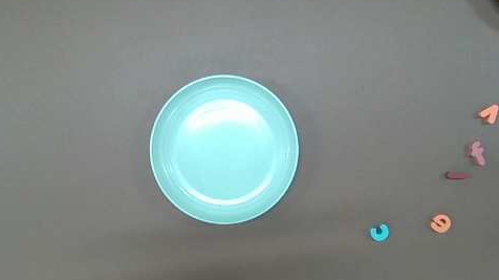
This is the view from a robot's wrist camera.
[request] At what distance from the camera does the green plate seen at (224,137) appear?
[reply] That's 0.553 m.
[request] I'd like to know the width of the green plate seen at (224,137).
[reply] About 0.196 m across.
